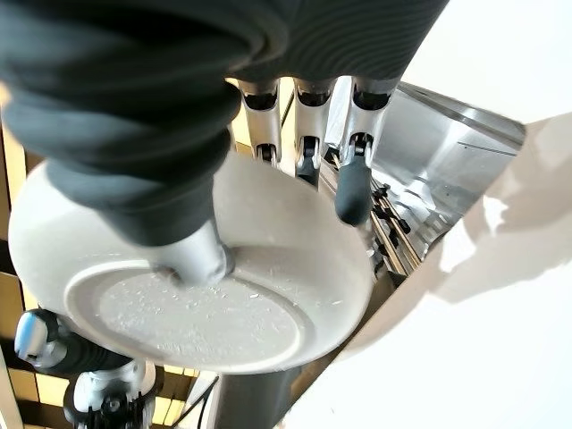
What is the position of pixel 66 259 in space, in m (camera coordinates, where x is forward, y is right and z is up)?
(0.115, -0.083, -0.013)

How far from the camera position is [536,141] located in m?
0.14

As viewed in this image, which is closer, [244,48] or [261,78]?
[244,48]

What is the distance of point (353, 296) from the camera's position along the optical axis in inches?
5.02

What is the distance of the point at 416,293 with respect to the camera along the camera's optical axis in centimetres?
16.0

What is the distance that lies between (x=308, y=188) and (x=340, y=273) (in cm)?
3.9

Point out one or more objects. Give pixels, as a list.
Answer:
- plate [206,303]

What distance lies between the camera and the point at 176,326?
0.515ft

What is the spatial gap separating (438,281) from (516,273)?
0.114ft

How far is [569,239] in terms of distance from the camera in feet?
0.37

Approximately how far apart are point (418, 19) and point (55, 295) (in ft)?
0.55

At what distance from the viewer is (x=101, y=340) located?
0.17m

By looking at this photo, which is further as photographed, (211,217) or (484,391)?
(484,391)

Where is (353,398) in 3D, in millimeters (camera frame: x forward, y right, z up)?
(174, 50, -105)

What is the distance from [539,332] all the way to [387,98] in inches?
4.47

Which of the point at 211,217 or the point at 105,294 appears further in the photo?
the point at 105,294

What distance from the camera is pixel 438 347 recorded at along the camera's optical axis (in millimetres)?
143

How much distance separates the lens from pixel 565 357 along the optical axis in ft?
0.34
